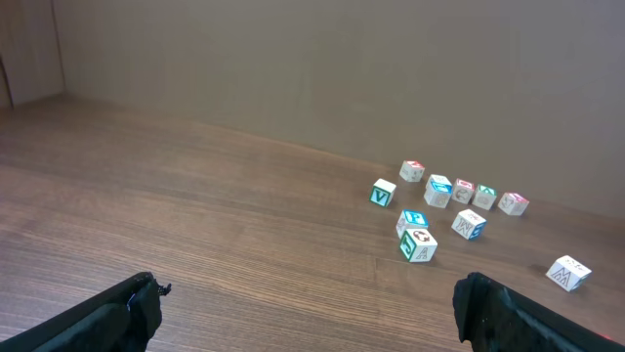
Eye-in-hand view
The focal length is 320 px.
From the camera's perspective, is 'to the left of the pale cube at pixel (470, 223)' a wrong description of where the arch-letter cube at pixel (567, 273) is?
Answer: Yes
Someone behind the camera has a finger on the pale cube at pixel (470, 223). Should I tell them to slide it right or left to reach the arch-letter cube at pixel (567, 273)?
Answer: Right
